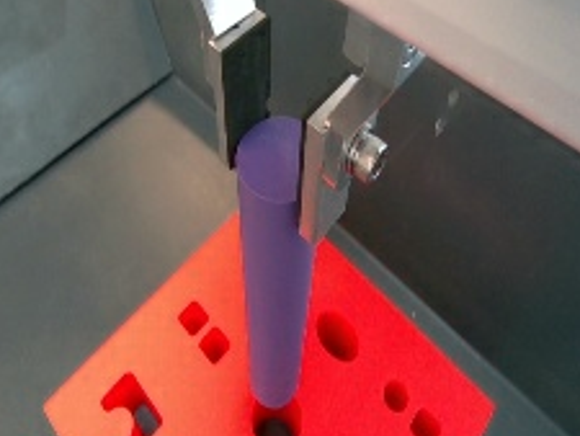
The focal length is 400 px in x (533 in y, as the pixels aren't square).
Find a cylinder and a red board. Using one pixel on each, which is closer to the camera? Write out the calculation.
Cylinder: at (277, 264), depth: about 16.1 cm
Red board: at (161, 424), depth: about 30.0 cm
Depths: 16.1 < 30.0
Closer: cylinder
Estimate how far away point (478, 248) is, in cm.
31.4
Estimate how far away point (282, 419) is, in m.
0.312
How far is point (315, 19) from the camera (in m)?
0.336
